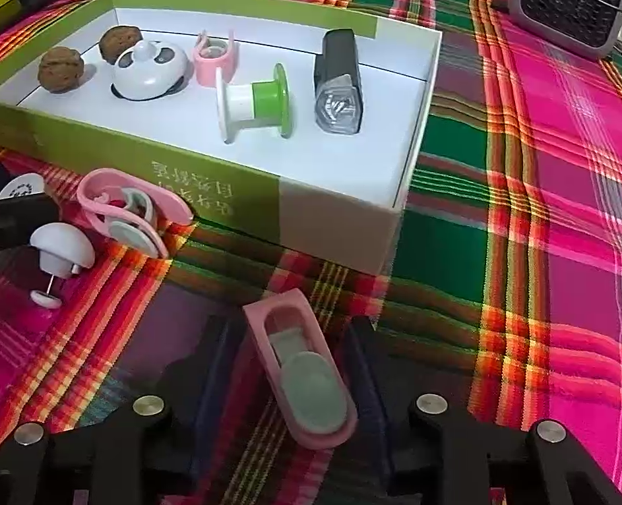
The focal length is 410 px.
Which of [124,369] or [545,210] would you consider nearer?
[124,369]

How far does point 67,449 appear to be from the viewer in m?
0.063

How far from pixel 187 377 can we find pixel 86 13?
0.271 meters

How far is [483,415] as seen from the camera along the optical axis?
114 millimetres

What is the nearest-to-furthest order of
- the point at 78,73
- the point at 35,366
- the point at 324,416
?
the point at 324,416 → the point at 35,366 → the point at 78,73

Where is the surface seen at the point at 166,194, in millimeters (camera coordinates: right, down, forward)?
(-53, -21, 140)

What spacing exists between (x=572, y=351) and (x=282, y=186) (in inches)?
4.83

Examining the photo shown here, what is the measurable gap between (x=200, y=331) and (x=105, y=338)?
0.034 m

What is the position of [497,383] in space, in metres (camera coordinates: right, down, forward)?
(0.062, 0.044, 0.121)

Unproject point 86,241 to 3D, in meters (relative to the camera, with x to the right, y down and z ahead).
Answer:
(-0.080, -0.003, 0.130)

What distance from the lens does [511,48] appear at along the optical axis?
27.5 cm

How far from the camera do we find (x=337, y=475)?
105 mm

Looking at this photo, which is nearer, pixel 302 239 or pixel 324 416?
pixel 324 416

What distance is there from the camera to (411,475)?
67 millimetres

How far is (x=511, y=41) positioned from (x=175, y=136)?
0.290 metres

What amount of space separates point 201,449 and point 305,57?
0.740ft

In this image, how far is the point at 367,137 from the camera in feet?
0.612

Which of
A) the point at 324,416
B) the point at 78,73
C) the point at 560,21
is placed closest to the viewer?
the point at 324,416

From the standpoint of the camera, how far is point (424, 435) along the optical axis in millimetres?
73

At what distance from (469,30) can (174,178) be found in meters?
0.287

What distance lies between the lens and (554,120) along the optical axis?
0.216 metres

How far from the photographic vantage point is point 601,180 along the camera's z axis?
0.186m

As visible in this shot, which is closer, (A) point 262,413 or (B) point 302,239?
(A) point 262,413
